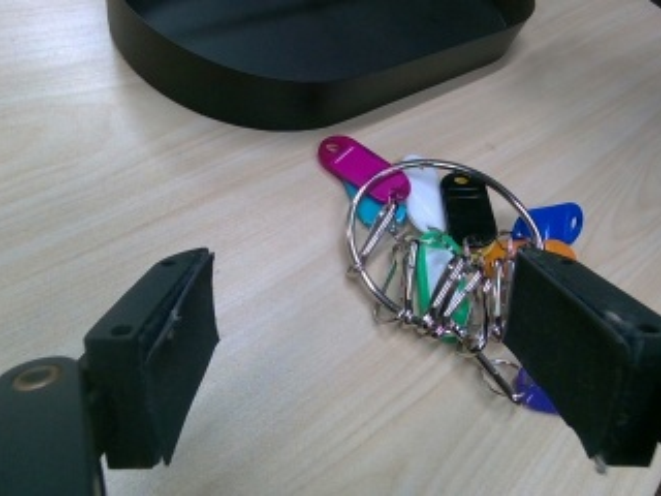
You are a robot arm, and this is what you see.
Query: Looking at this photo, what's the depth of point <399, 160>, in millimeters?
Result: 229 millimeters
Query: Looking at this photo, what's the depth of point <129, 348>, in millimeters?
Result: 64 millimeters
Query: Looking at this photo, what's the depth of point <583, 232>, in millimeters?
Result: 240 millimeters
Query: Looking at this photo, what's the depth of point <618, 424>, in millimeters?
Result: 70 millimeters
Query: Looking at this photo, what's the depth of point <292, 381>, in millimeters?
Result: 152 millimeters
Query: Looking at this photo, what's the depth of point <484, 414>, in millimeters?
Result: 166 millimeters
